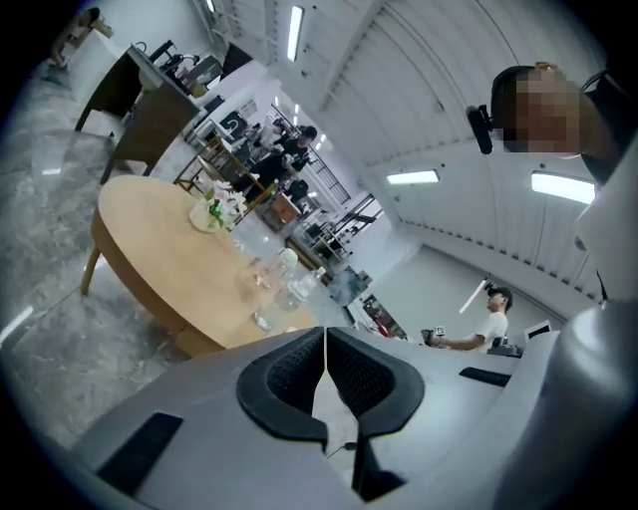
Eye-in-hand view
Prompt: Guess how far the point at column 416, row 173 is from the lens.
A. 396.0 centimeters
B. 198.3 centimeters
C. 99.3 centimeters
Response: B

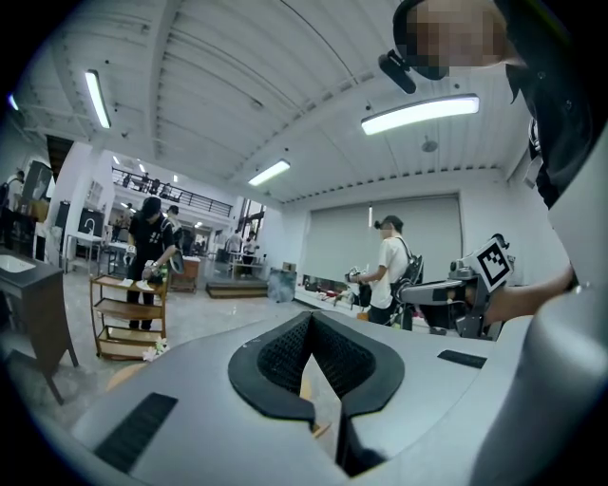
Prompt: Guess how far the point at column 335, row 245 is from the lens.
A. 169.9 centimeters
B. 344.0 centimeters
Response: B

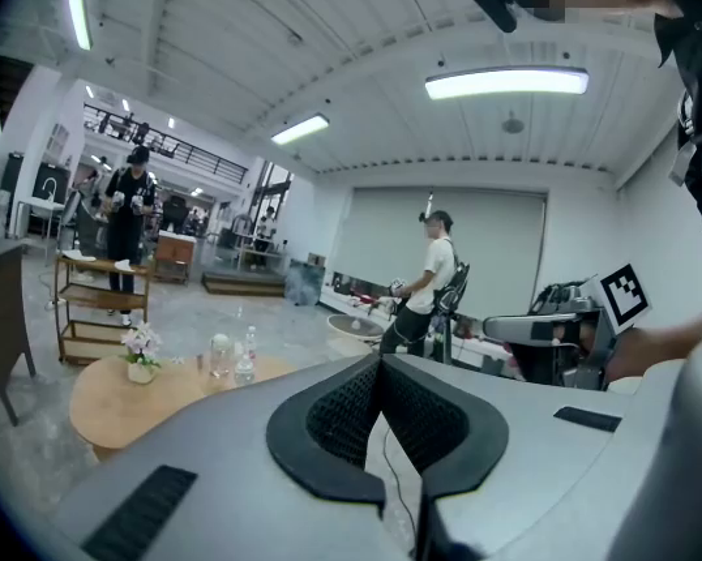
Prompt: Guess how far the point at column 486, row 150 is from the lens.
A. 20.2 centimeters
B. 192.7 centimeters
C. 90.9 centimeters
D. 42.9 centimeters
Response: B

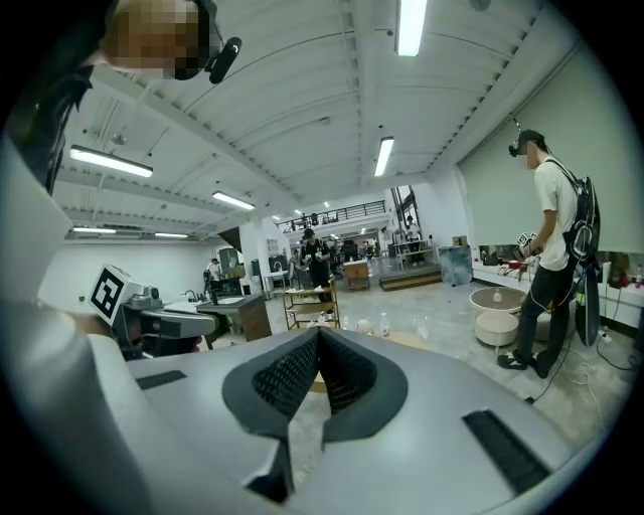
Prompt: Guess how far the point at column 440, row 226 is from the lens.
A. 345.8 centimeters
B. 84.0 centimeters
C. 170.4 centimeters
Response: A

